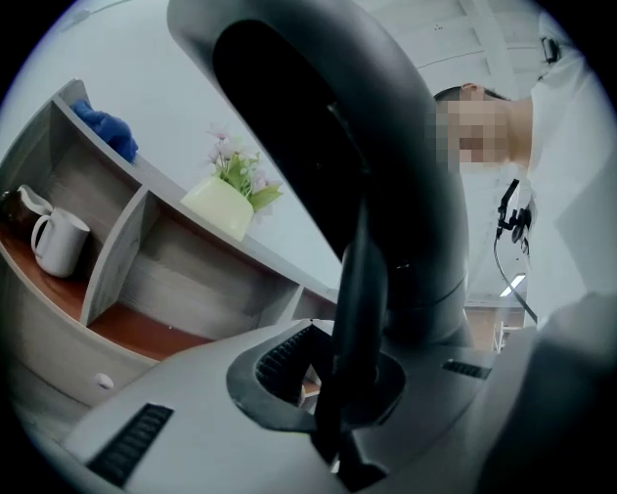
**Can you tell me whether the spot at pixel (278, 223) or the spot at pixel (252, 275) is closer to the camera?**
The spot at pixel (252, 275)

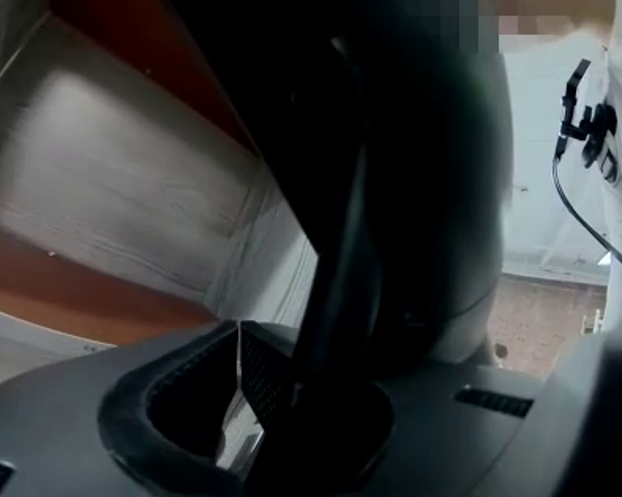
**Can you tell me whether the spot at pixel (84, 172) or the spot at pixel (212, 292) is closer to the camera?**
The spot at pixel (84, 172)

